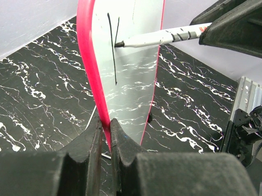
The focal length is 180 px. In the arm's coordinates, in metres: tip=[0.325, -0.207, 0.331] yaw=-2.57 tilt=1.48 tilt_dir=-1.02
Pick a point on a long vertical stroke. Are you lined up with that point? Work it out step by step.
Long vertical stroke: at (112, 49)
Going straight down, the gripper lands at: (81, 183)
Offset right in the image ≈ -0.006 m, ignoring height (the point only appears right of the landing spot because of the viewpoint)
Offset up in the image ≈ 0.023 m
Image right, in the arm's axes = (cos(yaw), sin(yaw)) = (cos(-2.57), sin(-2.57)) = (-0.841, -0.541)
Image up, in the arm's axes = (-sin(yaw), cos(yaw)) = (0.541, -0.841)
Move = offset right × image right + offset up × image up = -0.006 × (-0.841, -0.541) + 0.023 × (0.541, -0.841) = (0.017, -0.016) m
Goal = tip + move = (0.325, -0.207) + (0.017, -0.016) = (0.342, -0.223) m
Distance to move = √(0.017² + (-0.016)²) = 0.023 m
Lined up (within 0.02 m)? 0.023 ≥ 0.02, so no
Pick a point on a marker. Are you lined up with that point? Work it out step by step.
Marker: at (159, 36)
Going straight down, the gripper lands at: (81, 183)
Offset right in the image ≈ 0.026 m
Offset up in the image ≈ 0.035 m
Image right, in the arm's axes = (cos(yaw), sin(yaw)) = (cos(-2.57), sin(-2.57)) = (-0.841, -0.541)
Image up, in the arm's axes = (-sin(yaw), cos(yaw)) = (0.541, -0.841)
Move = offset right × image right + offset up × image up = 0.026 × (-0.841, -0.541) + 0.035 × (0.541, -0.841) = (-0.003, -0.044) m
Goal = tip + move = (0.325, -0.207) + (-0.003, -0.044) = (0.322, -0.251) m
Distance to move = √((-0.003)² + (-0.044)²) = 0.044 m
Lined up (within 0.02 m)? 0.044 ≥ 0.02, so no
